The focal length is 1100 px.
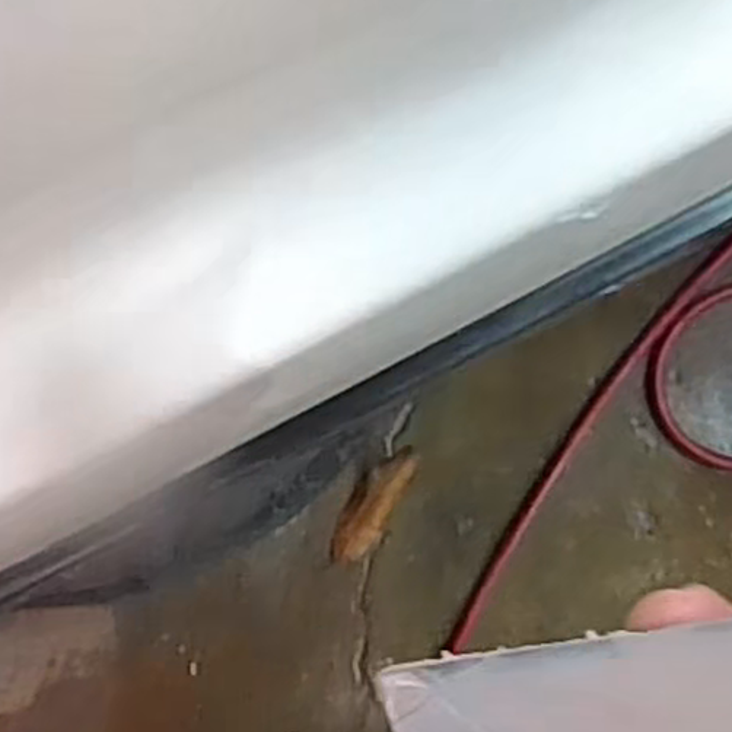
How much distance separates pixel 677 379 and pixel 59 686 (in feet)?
2.016

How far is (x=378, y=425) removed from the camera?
97.0 centimetres

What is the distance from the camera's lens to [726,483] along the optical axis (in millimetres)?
955

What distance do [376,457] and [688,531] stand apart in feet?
0.910

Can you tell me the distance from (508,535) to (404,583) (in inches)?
3.95

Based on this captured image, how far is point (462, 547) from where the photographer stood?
3.145ft

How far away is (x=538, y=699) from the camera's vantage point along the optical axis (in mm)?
190

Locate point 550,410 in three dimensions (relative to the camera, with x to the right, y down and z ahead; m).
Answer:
(0.159, 0.041, 0.962)

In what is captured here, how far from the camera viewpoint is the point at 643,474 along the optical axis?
3.145ft

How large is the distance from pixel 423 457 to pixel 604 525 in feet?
0.554

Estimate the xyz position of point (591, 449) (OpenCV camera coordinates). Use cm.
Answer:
(19.5, 7.5, 96.1)

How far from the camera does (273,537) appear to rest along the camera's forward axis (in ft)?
3.162

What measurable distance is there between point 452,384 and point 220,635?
11.96 inches

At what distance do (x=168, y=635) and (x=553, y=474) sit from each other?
37.1cm

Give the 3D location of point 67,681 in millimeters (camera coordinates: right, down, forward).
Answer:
(-272, 288, 972)

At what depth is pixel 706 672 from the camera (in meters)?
0.180

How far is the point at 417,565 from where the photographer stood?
95.9cm

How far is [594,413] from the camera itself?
96.3 cm
